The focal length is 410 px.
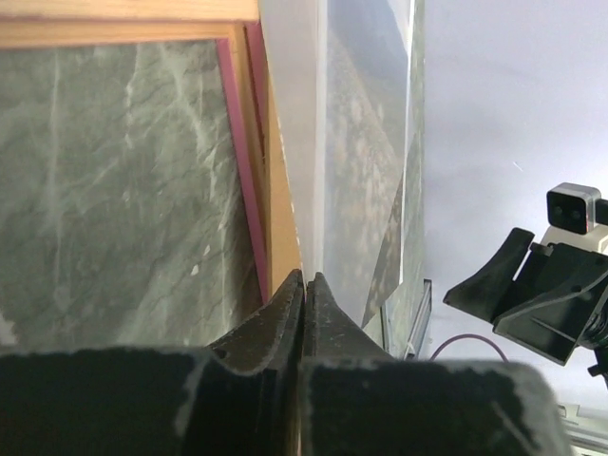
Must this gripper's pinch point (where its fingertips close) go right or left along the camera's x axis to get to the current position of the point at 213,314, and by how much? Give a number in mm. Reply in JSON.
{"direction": "left", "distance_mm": 42}

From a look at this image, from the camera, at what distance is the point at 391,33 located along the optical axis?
15.37 inches

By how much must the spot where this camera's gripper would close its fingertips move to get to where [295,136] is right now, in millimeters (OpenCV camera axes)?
(-5, -64, 57)

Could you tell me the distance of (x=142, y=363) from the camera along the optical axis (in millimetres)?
34

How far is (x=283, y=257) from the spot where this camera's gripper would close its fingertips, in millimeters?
55

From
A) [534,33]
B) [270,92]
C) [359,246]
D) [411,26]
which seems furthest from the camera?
[534,33]

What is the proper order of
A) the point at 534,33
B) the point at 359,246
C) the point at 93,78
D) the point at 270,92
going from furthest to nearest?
the point at 534,33
the point at 359,246
the point at 270,92
the point at 93,78

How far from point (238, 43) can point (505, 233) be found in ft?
2.034

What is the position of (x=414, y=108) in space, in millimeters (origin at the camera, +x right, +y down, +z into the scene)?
(152, -162, 552)

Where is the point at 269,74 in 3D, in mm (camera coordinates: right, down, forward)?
(-15, -69, 186)

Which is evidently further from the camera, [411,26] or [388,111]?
[411,26]

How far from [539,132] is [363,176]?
1.380ft

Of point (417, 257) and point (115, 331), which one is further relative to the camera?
point (417, 257)

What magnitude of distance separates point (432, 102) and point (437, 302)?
38.7 centimetres

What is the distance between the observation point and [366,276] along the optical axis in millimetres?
334

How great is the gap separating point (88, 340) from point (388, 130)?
0.321 meters

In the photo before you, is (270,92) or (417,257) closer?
(270,92)

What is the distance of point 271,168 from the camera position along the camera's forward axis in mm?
191

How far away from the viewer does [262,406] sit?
0.049 metres

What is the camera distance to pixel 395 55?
0.402 meters

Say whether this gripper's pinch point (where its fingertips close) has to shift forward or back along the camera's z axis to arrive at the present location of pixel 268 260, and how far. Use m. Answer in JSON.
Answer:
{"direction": "forward", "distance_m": 0.058}

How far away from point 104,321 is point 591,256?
1.249ft

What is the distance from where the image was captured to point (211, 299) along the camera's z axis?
0.185 meters

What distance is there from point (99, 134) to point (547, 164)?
639 mm

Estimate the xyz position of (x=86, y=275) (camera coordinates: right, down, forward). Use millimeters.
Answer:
(-67, 15, 129)

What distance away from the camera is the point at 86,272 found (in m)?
0.129

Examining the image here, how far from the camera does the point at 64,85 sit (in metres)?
0.118
